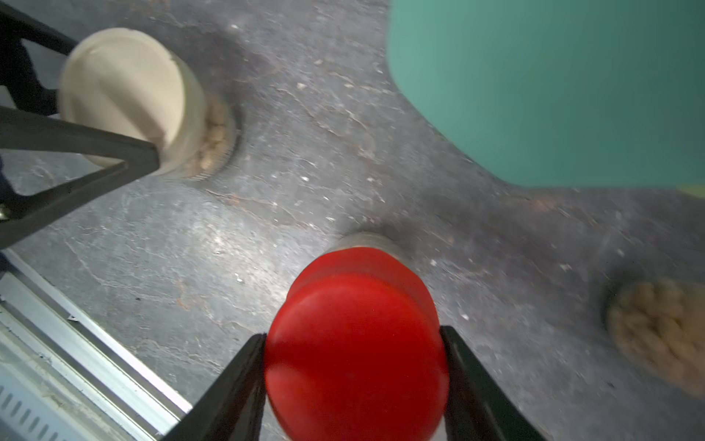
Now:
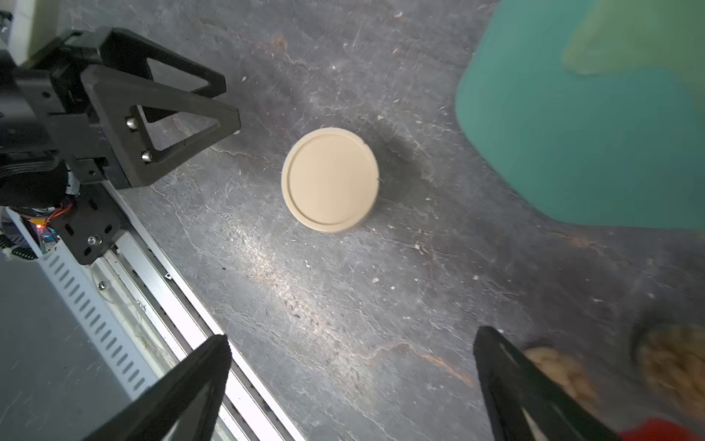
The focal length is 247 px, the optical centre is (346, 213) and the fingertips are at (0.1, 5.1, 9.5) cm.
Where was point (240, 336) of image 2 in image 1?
[172, 373]
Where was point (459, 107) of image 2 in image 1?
[394, 60]
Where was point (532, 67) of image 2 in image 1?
out of view
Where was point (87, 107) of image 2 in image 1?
out of view
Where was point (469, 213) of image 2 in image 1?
[419, 190]
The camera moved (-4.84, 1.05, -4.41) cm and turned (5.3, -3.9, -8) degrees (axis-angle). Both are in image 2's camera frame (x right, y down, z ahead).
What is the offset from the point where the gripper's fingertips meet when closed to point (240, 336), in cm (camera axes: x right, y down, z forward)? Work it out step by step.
Match in image 1: (172, 373)
Lens distortion: small
Without the rotation = (172, 373) rotated by (-5.3, 3.9, 8) degrees = (165, 373)
Parallax in x = 165 - 240 = -75 px
Pixels from centre = 165 - 346 = -181 px
Depth = (focal length × move right - pixels from centre × move ahead) / parallax = (247 × (-4.84) - (-181) × (-4.41)) / (-75) = (-1195.48 - 798.21) / (-75) = -1993.69 / (-75) = 26.6 cm
Right of the camera ≈ -11.5 cm
Down from the camera ≈ 12.4 cm
Offset = (right, down, depth) - fingertips = (-11.5, 12.4, 26.6) - (0.1, 5.1, 9.5) = (-11.6, 7.3, 17.1) cm
Between the fingers? no
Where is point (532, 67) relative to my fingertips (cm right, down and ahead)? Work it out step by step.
Match in image 1: out of view, so can't triangulate
Estimated depth ≈ 14.8 cm
Right of the camera ≈ 11.2 cm
Down from the camera ≈ -8.2 cm
Offset = (right, down, depth) - fingertips = (11.2, -8.2, 14.8) - (0.1, 5.1, 9.5) = (11.1, -13.3, 5.3) cm
Between the fingers? no
